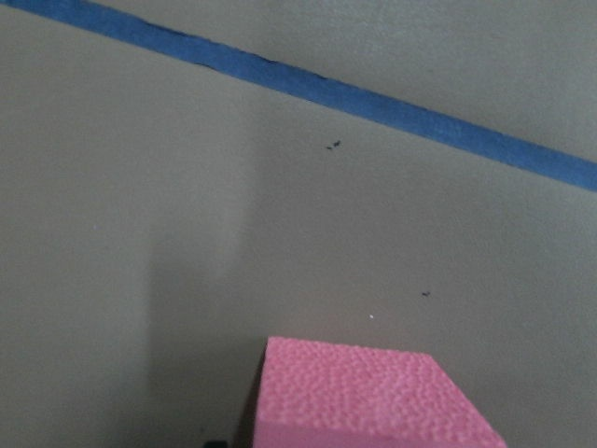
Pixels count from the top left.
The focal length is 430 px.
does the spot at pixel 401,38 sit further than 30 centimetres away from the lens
No
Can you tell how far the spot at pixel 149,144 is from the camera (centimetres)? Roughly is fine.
16 centimetres, roughly.
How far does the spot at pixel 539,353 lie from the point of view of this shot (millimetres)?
Depth: 164 millimetres.
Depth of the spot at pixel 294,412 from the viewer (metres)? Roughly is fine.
Approximately 0.11 metres.
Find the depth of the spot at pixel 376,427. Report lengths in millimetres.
105 millimetres or so.
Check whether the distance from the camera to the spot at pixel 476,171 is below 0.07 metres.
No
